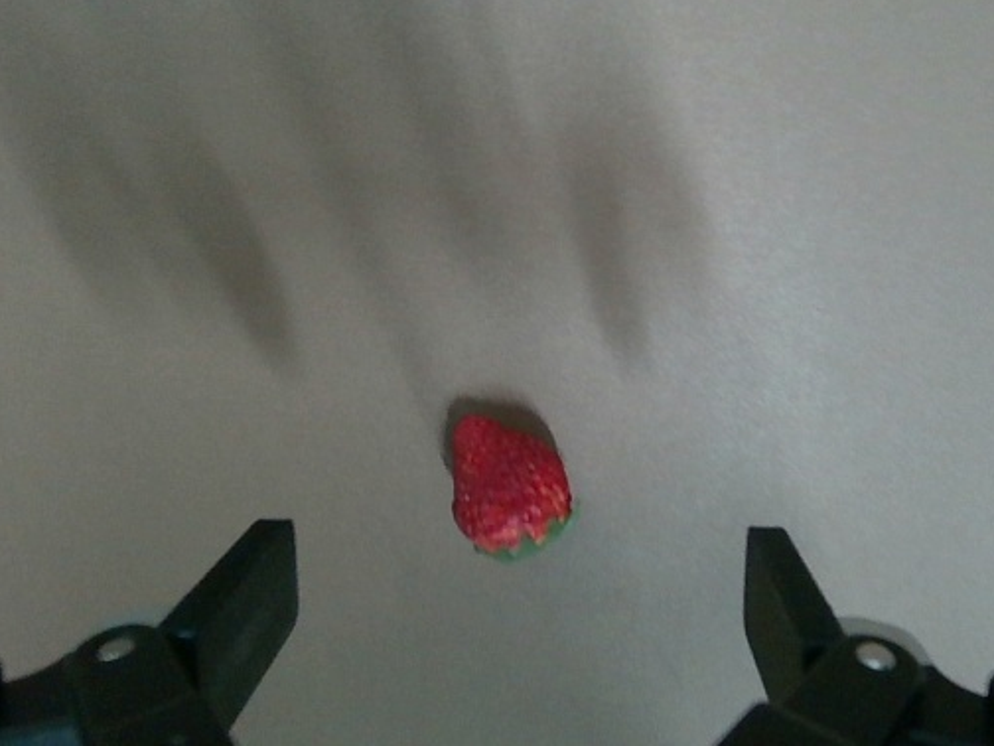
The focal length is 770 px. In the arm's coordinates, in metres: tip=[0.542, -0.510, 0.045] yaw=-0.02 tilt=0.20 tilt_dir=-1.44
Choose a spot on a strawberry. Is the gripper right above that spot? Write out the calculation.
Strawberry: pixel (513, 500)
Spot straight below the gripper: (525, 492)
Gap right in the picture: about -0.003 m
Gap up in the picture: about -0.001 m
Picture right, in the arm's axes = (cos(yaw), sin(yaw)) = (cos(-0.02), sin(-0.02)) = (1.000, -0.020)
Picture up, in the arm's axes = (-sin(yaw), cos(yaw)) = (0.020, 1.000)
Move = gap right * picture right + gap up * picture up = -0.003 * (1.000, -0.020) + (-0.001) * (0.020, 1.000) = (-0.003, -0.001) m
Goal = tip + move = (0.542, -0.510) + (-0.003, -0.001) = (0.539, -0.511) m
Length of the move = sqrt((-0.003)^2 + (-0.001)^2) = 0.003 m
Lined up (within 0.02 m)? 0.003 < 0.02, so yes
